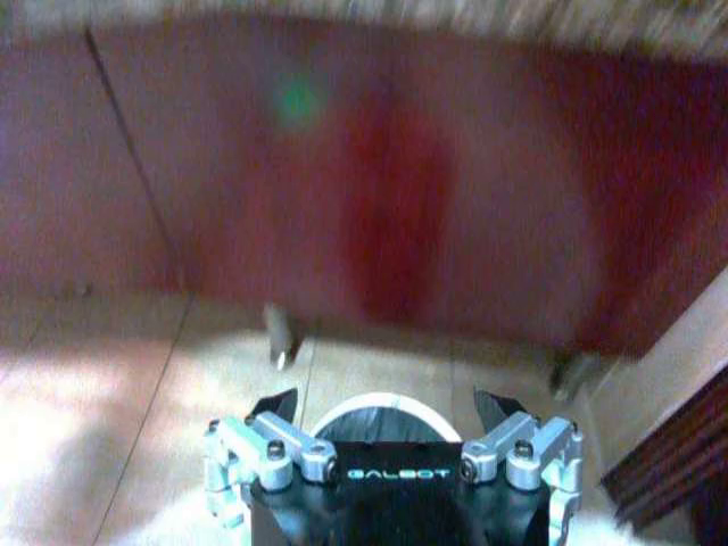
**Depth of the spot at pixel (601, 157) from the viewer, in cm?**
roughly 40.1 cm

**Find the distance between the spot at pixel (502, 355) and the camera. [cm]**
roughly 84.1 cm

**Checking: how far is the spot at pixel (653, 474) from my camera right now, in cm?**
roughly 58.4 cm

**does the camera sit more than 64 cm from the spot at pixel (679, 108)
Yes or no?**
no

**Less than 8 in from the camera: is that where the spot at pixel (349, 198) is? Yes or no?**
no

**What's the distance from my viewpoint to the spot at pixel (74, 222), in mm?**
roughly 516 mm

